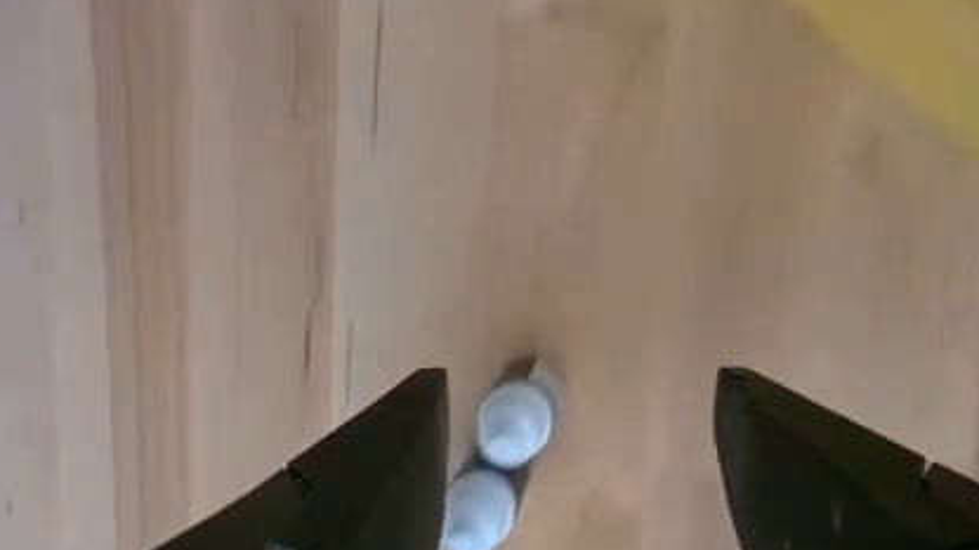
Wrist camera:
> check: width of one of the caps < 1.7 inches?
Yes.
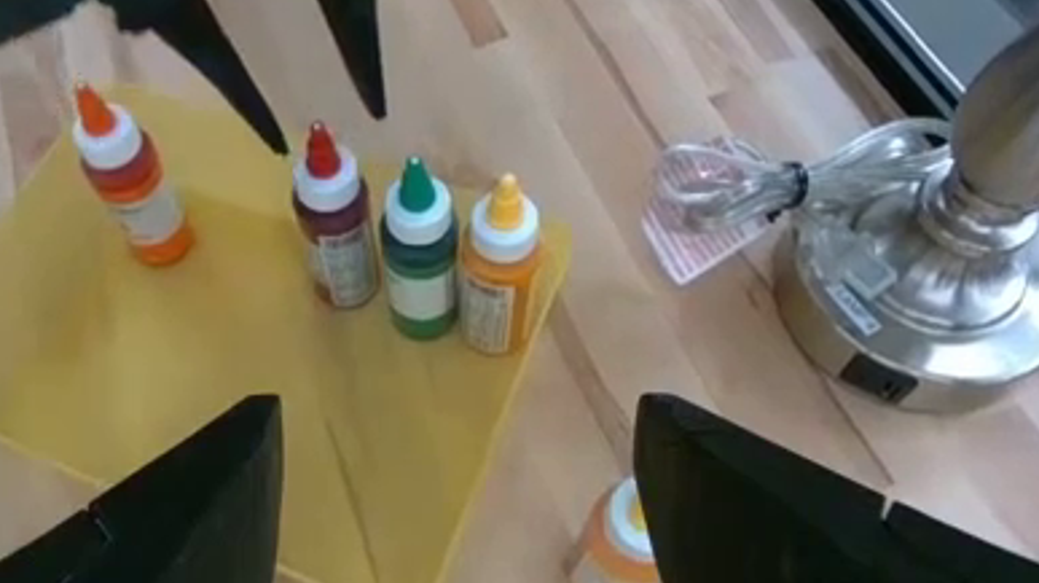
> check: width of the green-capped < 3 inches?
Yes.
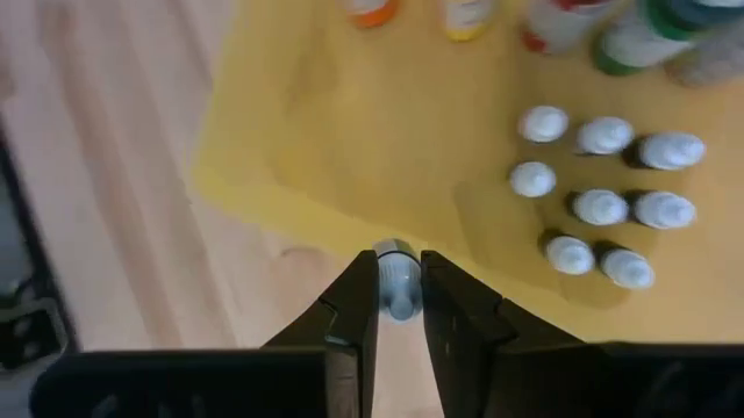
> check: width of one of the white-capped bottles < 2 inches?
Yes.
